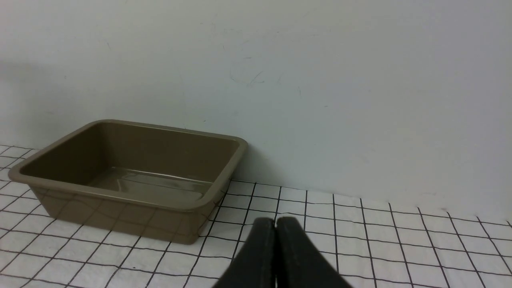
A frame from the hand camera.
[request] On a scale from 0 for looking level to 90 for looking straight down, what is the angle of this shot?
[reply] approximately 25 degrees
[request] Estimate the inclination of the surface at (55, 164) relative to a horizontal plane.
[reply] approximately 85 degrees
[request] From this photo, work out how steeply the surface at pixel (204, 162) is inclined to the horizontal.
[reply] approximately 89 degrees
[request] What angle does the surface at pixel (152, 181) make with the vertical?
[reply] approximately 90 degrees
